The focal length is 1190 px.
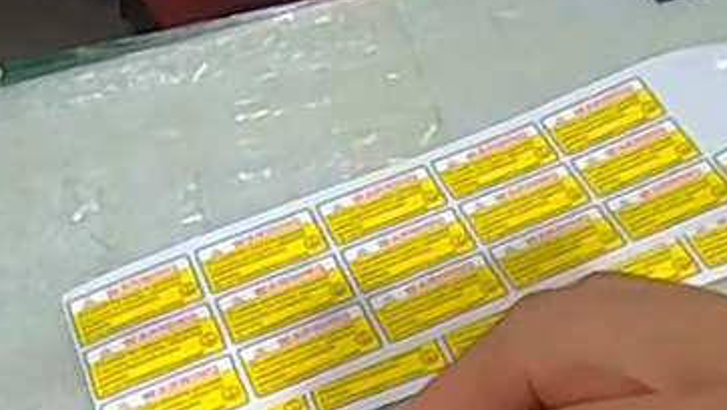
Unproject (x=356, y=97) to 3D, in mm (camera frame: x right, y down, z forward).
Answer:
(-3, -49, 541)

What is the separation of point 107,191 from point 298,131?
0.09m

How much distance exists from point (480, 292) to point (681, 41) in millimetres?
176

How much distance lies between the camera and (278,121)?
53.4 cm

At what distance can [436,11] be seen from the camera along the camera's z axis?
577 millimetres

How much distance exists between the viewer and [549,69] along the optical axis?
0.54 m

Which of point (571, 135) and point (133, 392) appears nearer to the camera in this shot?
point (133, 392)

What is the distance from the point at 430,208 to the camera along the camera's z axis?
0.48 metres

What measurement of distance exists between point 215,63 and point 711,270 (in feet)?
0.82

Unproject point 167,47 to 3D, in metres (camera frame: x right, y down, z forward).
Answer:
(-0.094, -0.076, 0.580)

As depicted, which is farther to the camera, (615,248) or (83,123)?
(83,123)

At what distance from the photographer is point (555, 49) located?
54.7 cm

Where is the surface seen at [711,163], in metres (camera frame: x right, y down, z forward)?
(0.143, -0.017, 0.479)

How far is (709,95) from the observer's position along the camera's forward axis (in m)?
0.50

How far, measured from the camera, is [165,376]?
0.44 m

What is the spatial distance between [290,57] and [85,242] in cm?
13.3

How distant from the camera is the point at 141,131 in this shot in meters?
0.54

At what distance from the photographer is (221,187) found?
0.51 metres

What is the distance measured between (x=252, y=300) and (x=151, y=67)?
0.15 meters

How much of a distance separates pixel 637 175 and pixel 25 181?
26.2cm
